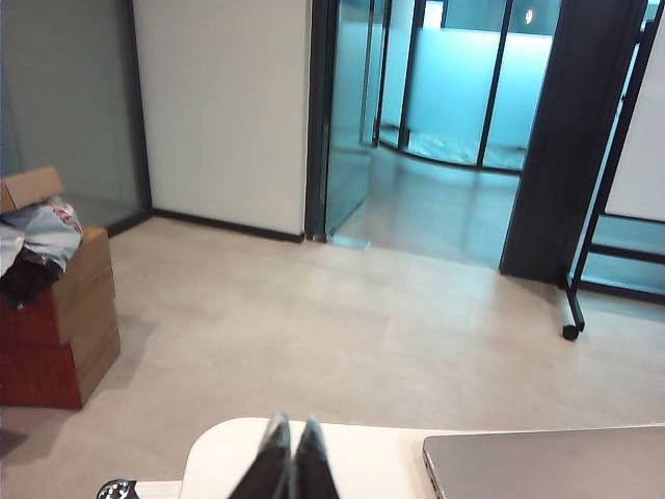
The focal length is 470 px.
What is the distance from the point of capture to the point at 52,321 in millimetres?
1246

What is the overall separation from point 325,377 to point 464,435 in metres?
1.204

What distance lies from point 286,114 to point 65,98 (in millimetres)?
1008

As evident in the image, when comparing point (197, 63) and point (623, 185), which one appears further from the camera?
point (197, 63)

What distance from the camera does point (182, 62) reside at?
2460mm

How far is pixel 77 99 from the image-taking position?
7.316 ft

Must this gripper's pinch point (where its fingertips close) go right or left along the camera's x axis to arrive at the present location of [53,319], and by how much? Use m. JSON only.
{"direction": "left", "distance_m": 0.745}

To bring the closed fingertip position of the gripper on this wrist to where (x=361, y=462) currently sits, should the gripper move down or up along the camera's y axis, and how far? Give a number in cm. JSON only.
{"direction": "down", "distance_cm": 15.0}

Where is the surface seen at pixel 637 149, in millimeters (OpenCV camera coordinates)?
(1125, -387, 1803)

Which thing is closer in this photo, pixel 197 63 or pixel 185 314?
pixel 185 314

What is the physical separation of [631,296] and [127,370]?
221.4cm

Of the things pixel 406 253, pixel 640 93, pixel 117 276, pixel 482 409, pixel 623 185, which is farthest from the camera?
pixel 406 253

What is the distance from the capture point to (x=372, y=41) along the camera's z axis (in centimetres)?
294.7

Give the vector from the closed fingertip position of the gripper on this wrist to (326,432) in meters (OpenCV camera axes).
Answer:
(-0.005, 0.135, 0.355)

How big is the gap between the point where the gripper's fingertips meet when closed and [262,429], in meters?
0.383

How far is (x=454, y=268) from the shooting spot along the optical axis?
248.1 cm

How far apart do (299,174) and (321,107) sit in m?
0.364

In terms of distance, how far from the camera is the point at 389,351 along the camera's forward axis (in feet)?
5.750

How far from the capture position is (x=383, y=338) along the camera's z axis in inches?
72.10

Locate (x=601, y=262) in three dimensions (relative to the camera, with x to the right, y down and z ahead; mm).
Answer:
(1280, 57, 2339)

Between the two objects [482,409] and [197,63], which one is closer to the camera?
[482,409]

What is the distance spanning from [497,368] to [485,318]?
1.155 ft

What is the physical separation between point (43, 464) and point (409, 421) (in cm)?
99.9

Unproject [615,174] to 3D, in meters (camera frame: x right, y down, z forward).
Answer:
(1.076, -0.301, 1.862)

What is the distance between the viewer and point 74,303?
1316 millimetres

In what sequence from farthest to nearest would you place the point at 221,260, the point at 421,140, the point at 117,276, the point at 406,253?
the point at 421,140 → the point at 406,253 → the point at 221,260 → the point at 117,276

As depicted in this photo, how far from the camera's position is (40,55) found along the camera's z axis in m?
2.000
